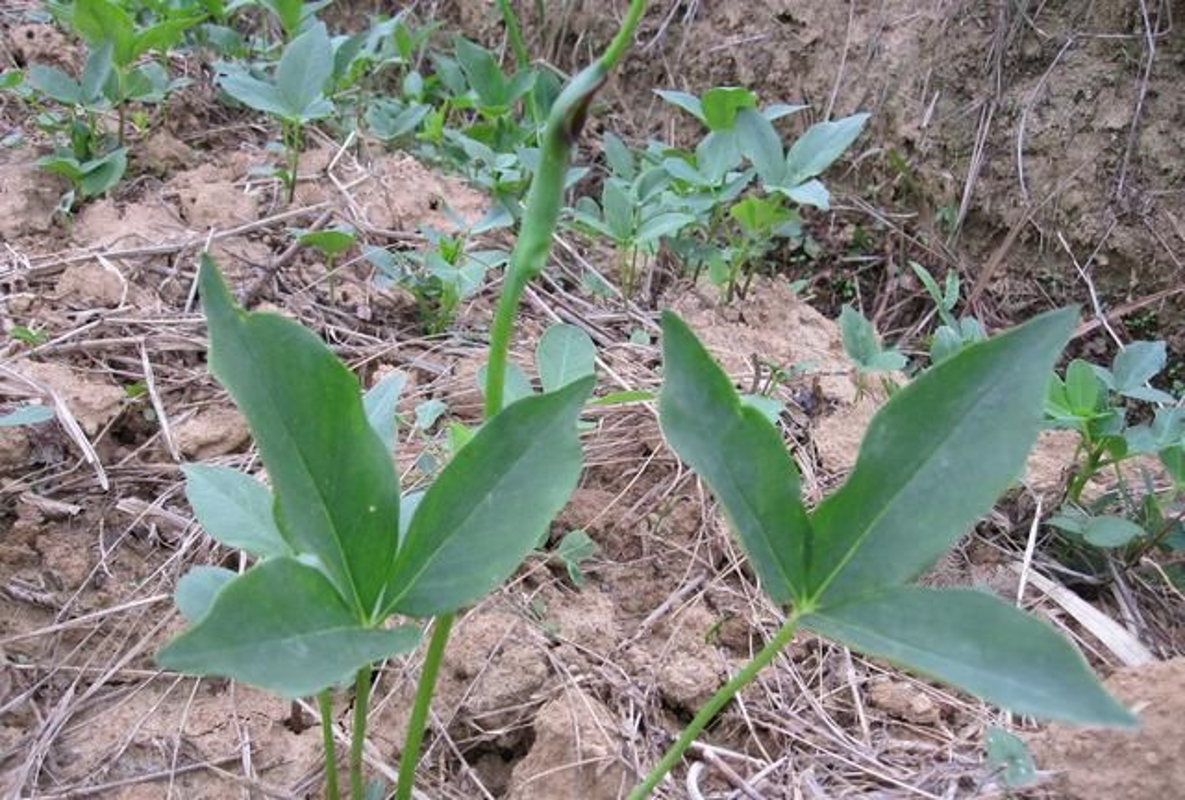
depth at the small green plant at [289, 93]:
60 centimetres.
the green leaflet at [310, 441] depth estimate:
31 centimetres.
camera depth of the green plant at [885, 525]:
31 centimetres.
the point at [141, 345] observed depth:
51 centimetres.
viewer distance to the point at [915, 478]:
31 centimetres.
